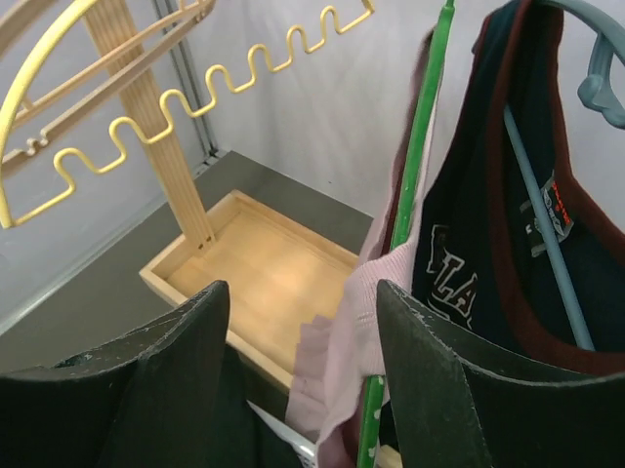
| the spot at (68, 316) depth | 0.64 m |
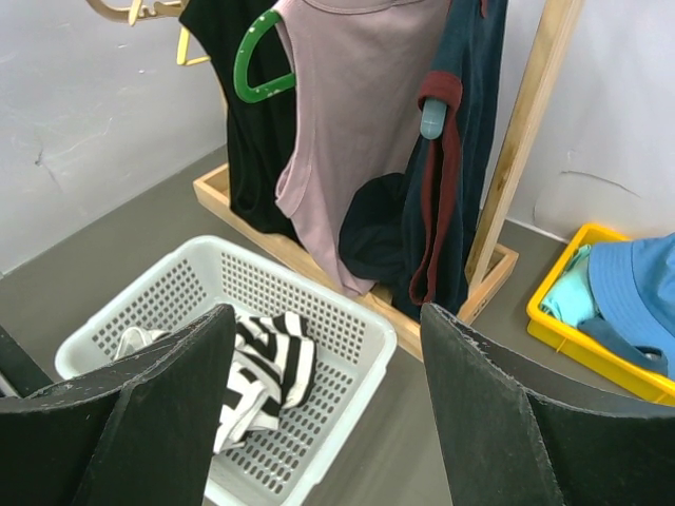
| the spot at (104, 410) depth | 0.06 m |
